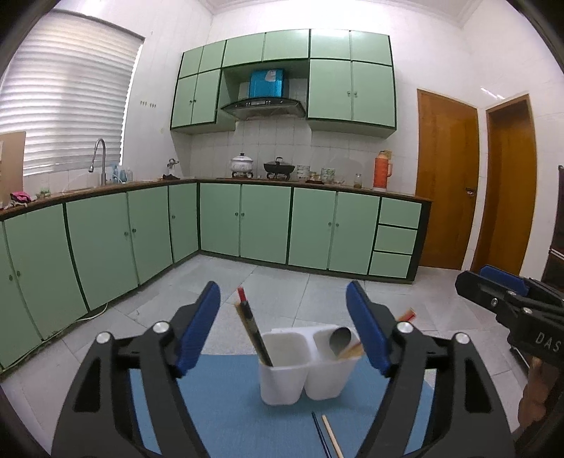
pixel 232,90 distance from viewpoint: 2.04 metres
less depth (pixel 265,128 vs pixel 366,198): pixel 366,198
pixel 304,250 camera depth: 1.89 metres
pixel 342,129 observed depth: 1.93 metres
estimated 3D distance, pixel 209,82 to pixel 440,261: 3.32 metres
